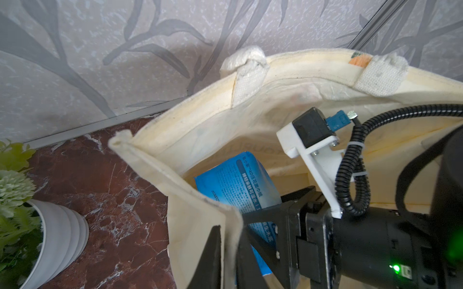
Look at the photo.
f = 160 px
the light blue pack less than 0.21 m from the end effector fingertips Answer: yep
